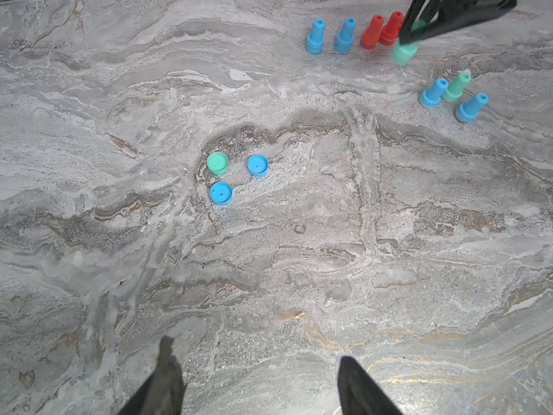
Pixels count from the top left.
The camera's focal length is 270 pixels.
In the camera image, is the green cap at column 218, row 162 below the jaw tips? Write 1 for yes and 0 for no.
0
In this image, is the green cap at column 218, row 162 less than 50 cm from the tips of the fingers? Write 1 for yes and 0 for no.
1
